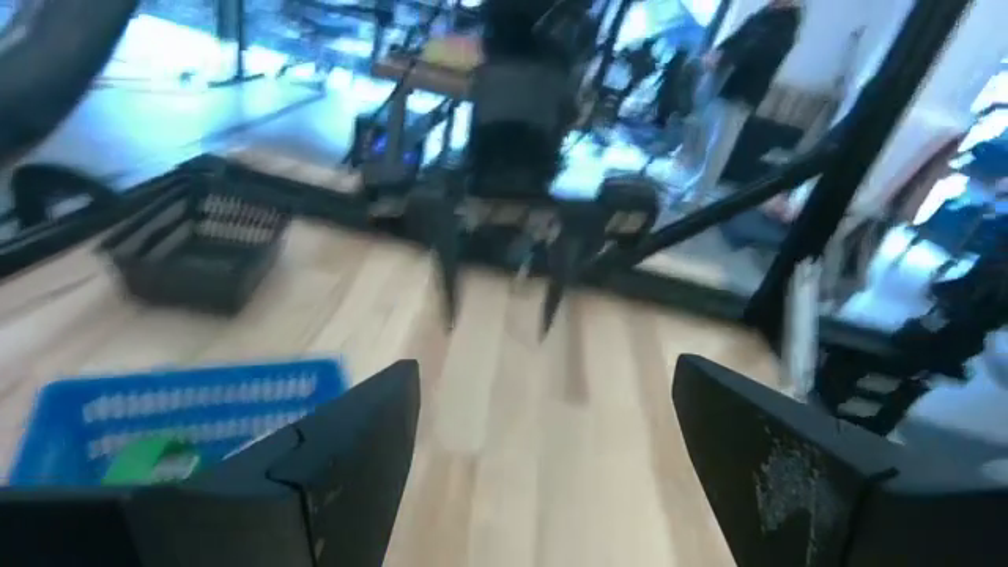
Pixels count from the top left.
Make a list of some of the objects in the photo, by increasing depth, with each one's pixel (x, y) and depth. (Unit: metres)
- blue plastic basket: [74, 429], 0.272 m
- green object: [159, 459], 0.283 m
- black plastic basket: [207, 246], 0.517 m

